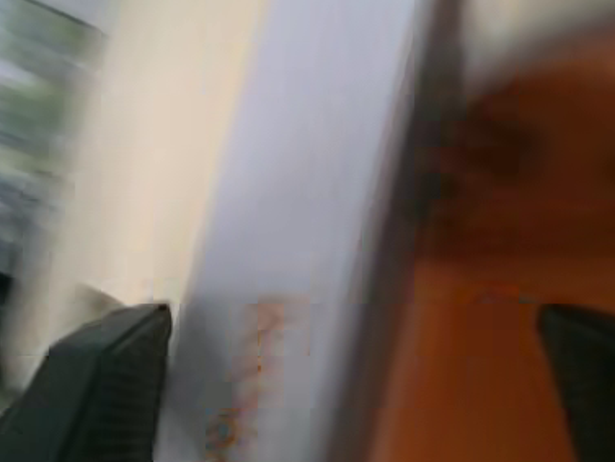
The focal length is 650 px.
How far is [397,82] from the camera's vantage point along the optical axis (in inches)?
3.74

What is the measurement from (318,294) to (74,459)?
0.132 feet

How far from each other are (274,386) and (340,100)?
0.145 feet

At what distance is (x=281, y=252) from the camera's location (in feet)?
0.311

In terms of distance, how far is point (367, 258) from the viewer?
8.8cm

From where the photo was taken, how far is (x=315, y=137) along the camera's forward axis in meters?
0.100

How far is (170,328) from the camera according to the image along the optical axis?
93mm

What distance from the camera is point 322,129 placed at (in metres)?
0.100

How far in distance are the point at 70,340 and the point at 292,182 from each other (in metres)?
0.040

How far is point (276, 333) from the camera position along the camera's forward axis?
0.090 metres

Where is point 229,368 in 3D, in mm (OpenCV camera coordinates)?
(-11, 19, 90)

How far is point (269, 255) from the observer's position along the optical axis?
0.096m

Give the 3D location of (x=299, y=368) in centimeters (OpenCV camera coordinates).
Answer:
(-0.1, 1.9, 8.6)

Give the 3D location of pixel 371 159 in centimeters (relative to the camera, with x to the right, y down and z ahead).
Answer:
(0.9, -1.0, 9.2)

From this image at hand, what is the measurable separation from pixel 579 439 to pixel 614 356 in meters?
0.015

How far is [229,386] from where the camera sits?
0.088m
